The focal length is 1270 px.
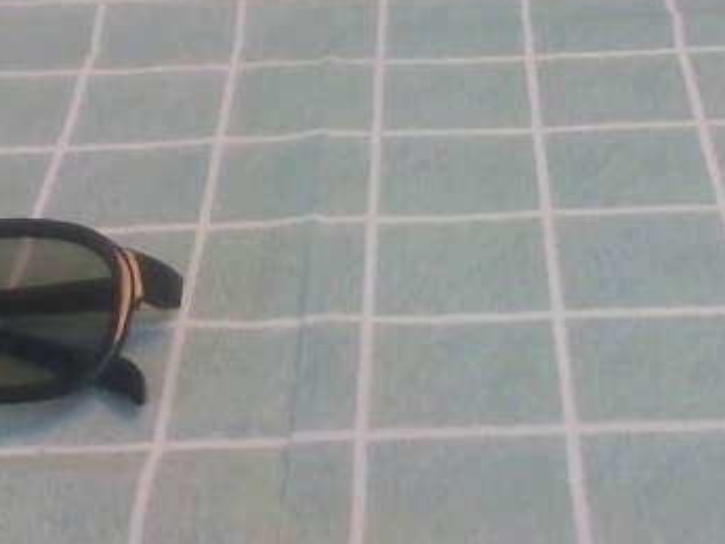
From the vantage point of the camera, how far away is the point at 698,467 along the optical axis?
0.959 ft

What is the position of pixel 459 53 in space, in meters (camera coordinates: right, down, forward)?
(0.033, -0.075, 0.438)

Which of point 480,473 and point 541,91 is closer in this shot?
point 480,473

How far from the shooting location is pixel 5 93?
1.461 ft

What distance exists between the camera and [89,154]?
1.352 feet

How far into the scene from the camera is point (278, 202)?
0.384 metres

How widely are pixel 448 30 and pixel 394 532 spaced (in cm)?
21.8

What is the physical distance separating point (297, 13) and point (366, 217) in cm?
12.4

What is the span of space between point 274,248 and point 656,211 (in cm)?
11.1

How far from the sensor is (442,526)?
0.943 feet

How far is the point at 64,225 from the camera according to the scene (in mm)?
343

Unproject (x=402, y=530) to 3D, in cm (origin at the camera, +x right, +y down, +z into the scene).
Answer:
(0.9, 5.9, 28.8)

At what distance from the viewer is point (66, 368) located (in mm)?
333

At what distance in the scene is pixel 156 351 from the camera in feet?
1.116

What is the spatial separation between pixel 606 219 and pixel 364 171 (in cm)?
7.7

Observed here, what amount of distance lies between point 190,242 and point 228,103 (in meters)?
0.072

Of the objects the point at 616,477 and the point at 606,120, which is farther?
the point at 606,120

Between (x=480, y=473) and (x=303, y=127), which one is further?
(x=303, y=127)

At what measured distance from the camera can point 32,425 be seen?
32.4 cm

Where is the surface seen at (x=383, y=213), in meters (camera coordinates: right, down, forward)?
(0.006, -0.017, 0.375)

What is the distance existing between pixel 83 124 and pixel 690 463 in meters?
0.233
